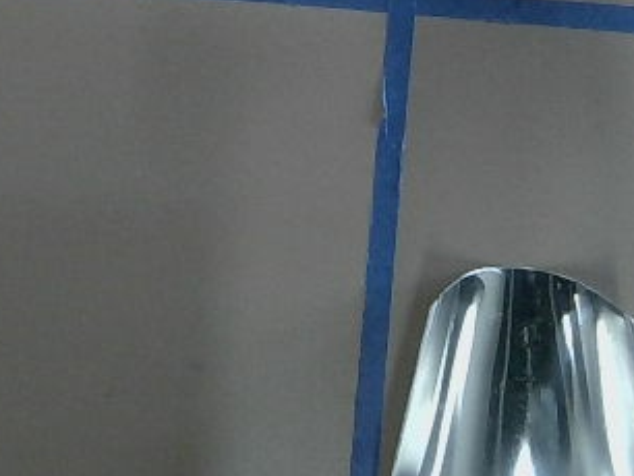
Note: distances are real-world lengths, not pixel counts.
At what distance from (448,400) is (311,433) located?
51 mm

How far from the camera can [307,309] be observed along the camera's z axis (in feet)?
1.141

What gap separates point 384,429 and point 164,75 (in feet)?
0.491

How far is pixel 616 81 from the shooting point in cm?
34.3

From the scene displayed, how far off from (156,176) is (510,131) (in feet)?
0.423

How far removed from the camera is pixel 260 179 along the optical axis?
13.59 inches

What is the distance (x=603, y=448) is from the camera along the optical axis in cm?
33.3

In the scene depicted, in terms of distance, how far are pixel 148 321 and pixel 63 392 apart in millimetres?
39

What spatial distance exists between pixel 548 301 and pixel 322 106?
0.346 ft

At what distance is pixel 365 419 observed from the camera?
35.0 cm

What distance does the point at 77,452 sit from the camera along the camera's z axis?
0.351m

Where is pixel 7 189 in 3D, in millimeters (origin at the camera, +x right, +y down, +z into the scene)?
(-111, -18, 345)

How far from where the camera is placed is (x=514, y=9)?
1.120ft

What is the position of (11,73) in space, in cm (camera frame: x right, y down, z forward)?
(-11.0, -5.9, 34.3)

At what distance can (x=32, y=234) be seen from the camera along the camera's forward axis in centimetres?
34.6

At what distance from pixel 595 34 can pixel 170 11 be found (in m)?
0.155

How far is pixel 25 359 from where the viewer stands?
1.145 feet

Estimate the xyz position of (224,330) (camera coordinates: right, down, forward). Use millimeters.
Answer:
(-33, 33, 348)
